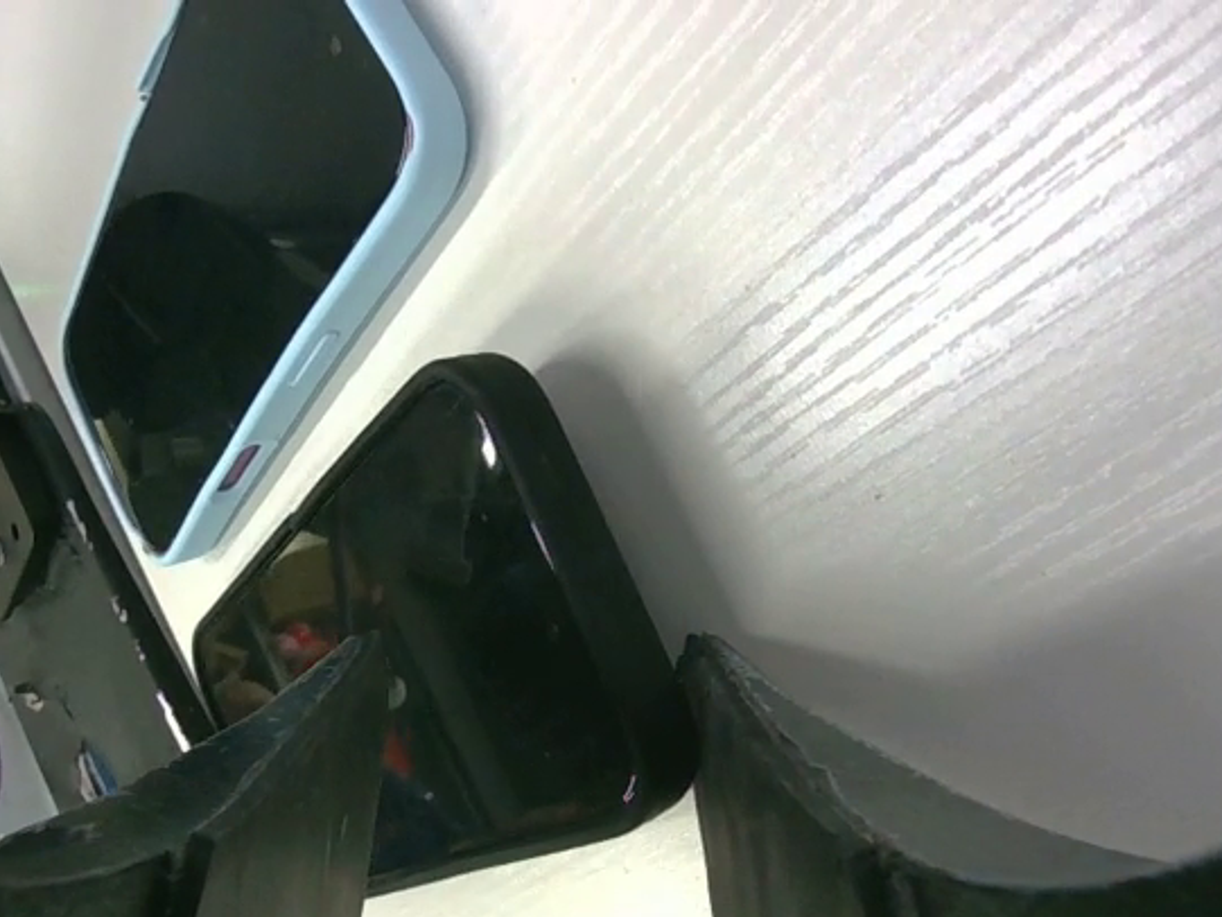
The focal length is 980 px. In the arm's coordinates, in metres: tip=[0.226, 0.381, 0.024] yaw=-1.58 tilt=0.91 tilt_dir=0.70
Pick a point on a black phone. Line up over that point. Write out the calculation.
Black phone: pixel (495, 610)
Where the gripper would land: (542, 652)
Gap right in the picture: about -0.011 m
Gap up in the picture: about 0.004 m
Picture right, in the arm's axes = (cos(yaw), sin(yaw)) = (cos(-1.58), sin(-1.58)) = (-0.009, -1.000)
Picture up, in the arm's axes = (-sin(yaw), cos(yaw)) = (1.000, -0.009)
Move = gap right * picture right + gap up * picture up = -0.011 * (-0.009, -1.000) + 0.004 * (1.000, -0.009) = (0.004, 0.011) m
Target = tip + move = (0.226, 0.381) + (0.004, 0.011) = (0.230, 0.392) m
Length of the move = sqrt(0.004^2 + 0.011^2) = 0.012 m
Already lined up (within 0.02 m)? 0.012 < 0.02, so yes
